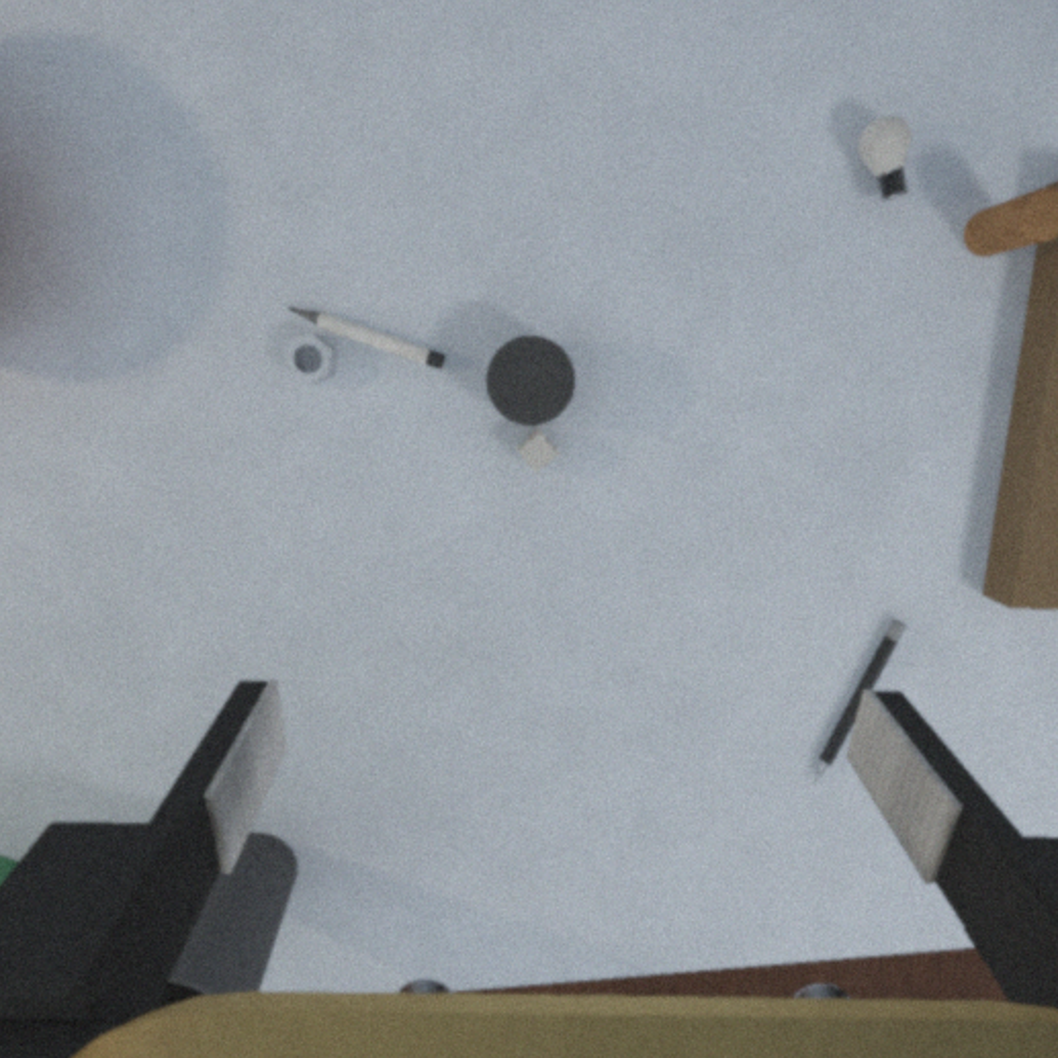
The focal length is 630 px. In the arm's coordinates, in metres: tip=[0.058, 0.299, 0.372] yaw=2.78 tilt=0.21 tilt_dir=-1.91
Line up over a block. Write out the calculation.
Block: at (537, 451)
Spot straight below the gripper: (534, 480)
Offset right in the picture ~ 0.000 m
Offset up in the picture ~ 0.020 m
Picture right, in the arm's axes = (cos(yaw), sin(yaw)) = (cos(2.78), sin(2.78)) = (-0.935, 0.354)
Picture up, in the arm's axes = (-sin(yaw), cos(yaw)) = (-0.354, -0.935)
Move = offset right * picture right + offset up * picture up = 0.000 * (-0.935, 0.354) + 0.020 * (-0.354, -0.935) = (-0.007, -0.019) m
Goal = tip + move = (0.058, 0.299) + (-0.007, -0.019) = (0.051, 0.280) m
Length of the move = sqrt((-0.007)**2 + (-0.019)**2) = 0.02025 m
Lined up already (within 0.02 m)? 0.02025 >= 0.02, so no
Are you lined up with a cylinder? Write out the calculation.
Cylinder: at (531, 379)
Spot straight below the gripper: (534, 480)
Offset right in the picture ~ -0.005 m
Offset up in the picture ~ 0.060 m
Picture right, in the arm's axes = (cos(yaw), sin(yaw)) = (cos(2.78), sin(2.78)) = (-0.935, 0.354)
Picture up, in the arm's axes = (-sin(yaw), cos(yaw)) = (-0.354, -0.935)
Move = offset right * picture right + offset up * picture up = -0.005 * (-0.935, 0.354) + 0.060 * (-0.354, -0.935) = (-0.017, -0.058) m
Goal = tip + move = (0.058, 0.299) + (-0.017, -0.058) = (0.041, 0.241) m
Length of the move = sqrt((-0.017)**2 + (-0.058)**2) = 0.060 m
Lined up (within 0.02 m)? 0.060 >= 0.02, so no
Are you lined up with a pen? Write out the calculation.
Pen: at (373, 338)
Spot straight below the gripper: (534, 480)
Offset right in the picture ~ -0.096 m
Offset up in the picture ~ 0.081 m
Picture right, in the arm's axes = (cos(yaw), sin(yaw)) = (cos(2.78), sin(2.78)) = (-0.935, 0.354)
Picture up, in the arm's axes = (-sin(yaw), cos(yaw)) = (-0.354, -0.935)
Move = offset right * picture right + offset up * picture up = -0.096 * (-0.935, 0.354) + 0.081 * (-0.354, -0.935) = (0.061, -0.110) m
Goal = tip + move = (0.058, 0.299) + (0.061, -0.110) = (0.119, 0.189) m
Length of the move = sqrt(0.061**2 + (-0.110)**2) = 0.126 m
Lined up (within 0.02 m)? 0.126 >= 0.02, so no
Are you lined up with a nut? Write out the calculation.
Nut: at (297, 353)
Spot straight below the gripper: (534, 480)
Offset right in the picture ~ -0.140 m
Offset up in the picture ~ 0.073 m
Picture right, in the arm's axes = (cos(yaw), sin(yaw)) = (cos(2.78), sin(2.78)) = (-0.935, 0.354)
Picture up, in the arm's axes = (-sin(yaw), cos(yaw)) = (-0.354, -0.935)
Move = offset right * picture right + offset up * picture up = -0.140 * (-0.935, 0.354) + 0.073 * (-0.354, -0.935) = (0.105, -0.118) m
Goal = tip + move = (0.058, 0.299) + (0.105, -0.118) = (0.163, 0.181) m
Length of the move = sqrt(0.105**2 + (-0.118)**2) = 0.158 m
Lined up (within 0.02 m)? 0.158 >= 0.02, so no
